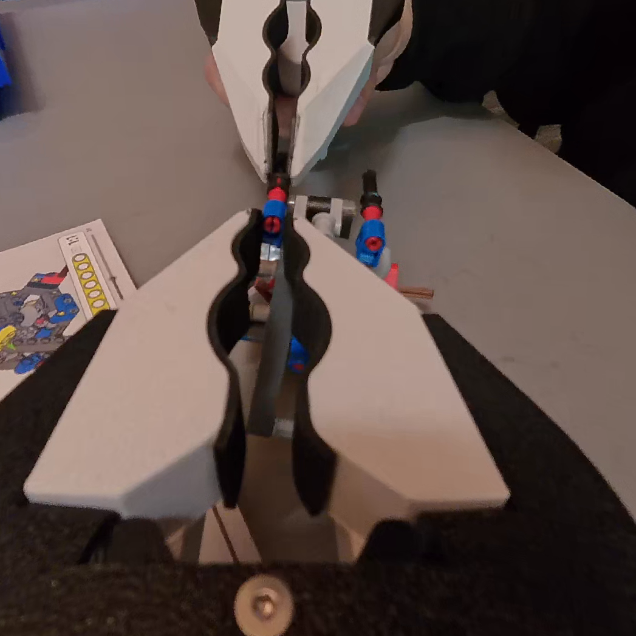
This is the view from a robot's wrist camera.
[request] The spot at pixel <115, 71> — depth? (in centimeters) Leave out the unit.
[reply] 35.6
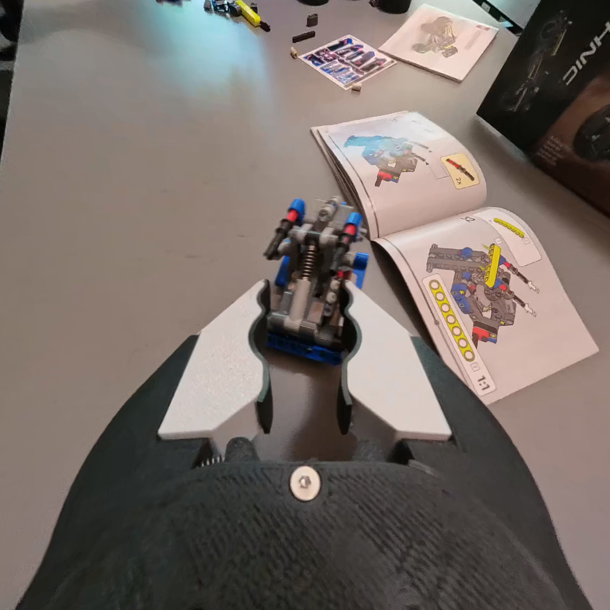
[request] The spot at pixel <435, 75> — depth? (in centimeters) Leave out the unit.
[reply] 29.0
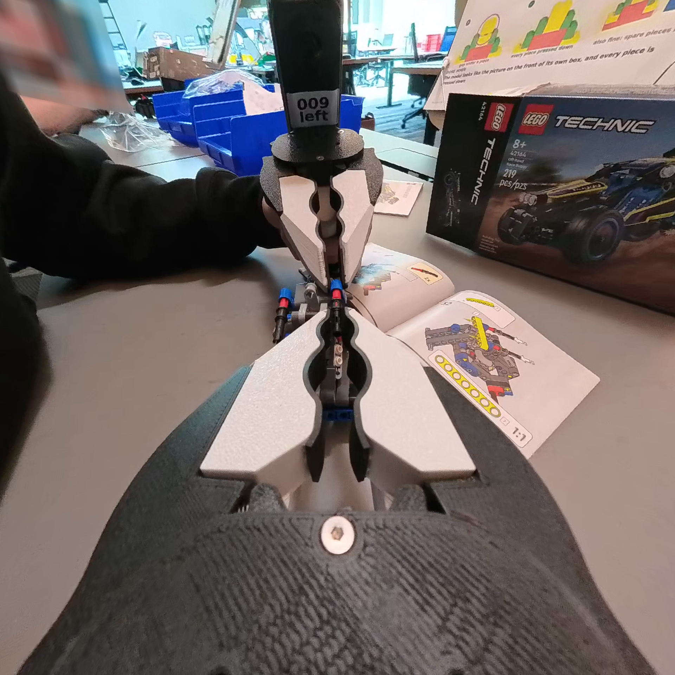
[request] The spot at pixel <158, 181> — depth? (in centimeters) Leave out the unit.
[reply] 31.0
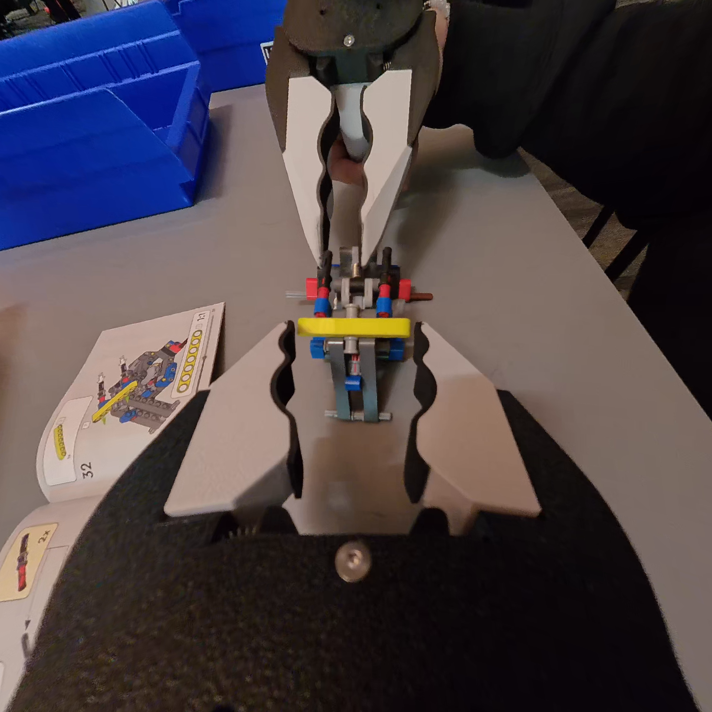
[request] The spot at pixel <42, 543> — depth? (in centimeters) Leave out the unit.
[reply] 15.5
